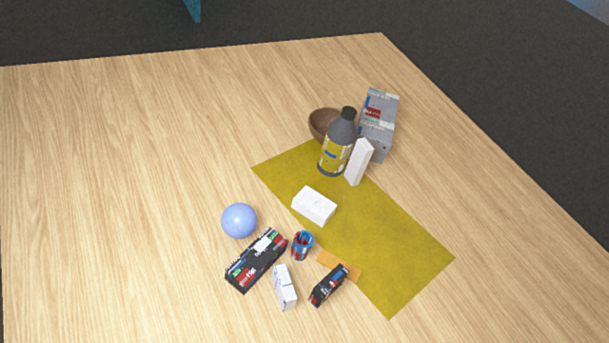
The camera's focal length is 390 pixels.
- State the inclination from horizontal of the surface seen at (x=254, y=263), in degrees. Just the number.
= 0
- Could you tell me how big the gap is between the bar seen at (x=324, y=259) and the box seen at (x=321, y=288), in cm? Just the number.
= 0.8
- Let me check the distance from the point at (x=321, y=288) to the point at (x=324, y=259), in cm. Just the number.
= 9.1
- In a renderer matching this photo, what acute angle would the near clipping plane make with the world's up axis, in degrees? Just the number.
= 47
